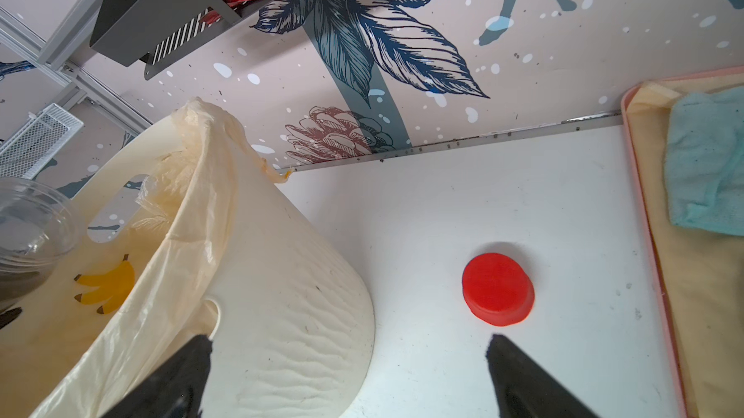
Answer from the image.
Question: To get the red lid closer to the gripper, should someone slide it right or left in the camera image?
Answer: Left

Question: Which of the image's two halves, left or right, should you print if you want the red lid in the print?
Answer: Right

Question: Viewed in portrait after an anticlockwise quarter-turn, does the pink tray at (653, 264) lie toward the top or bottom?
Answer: Top

